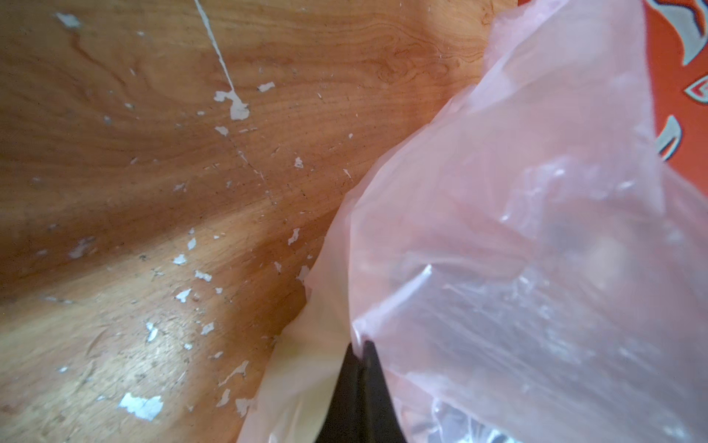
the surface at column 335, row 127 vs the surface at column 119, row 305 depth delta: 7 centimetres
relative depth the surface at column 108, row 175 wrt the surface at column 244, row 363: -5 centimetres
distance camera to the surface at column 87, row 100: 9 centimetres
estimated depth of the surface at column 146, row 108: 10 centimetres
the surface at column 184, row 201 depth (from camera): 12 centimetres
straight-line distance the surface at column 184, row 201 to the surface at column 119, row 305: 5 centimetres
